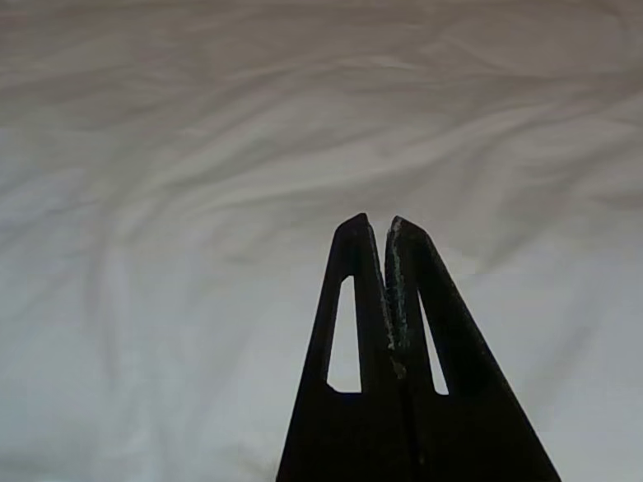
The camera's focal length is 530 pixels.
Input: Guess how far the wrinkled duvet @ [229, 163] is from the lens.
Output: about 488 millimetres
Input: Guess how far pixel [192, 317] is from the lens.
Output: about 405 millimetres
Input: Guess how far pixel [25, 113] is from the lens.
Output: about 534 millimetres
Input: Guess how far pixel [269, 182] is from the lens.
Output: about 466 millimetres
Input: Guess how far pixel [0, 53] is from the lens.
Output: about 687 millimetres
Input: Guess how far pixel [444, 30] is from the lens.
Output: about 734 millimetres
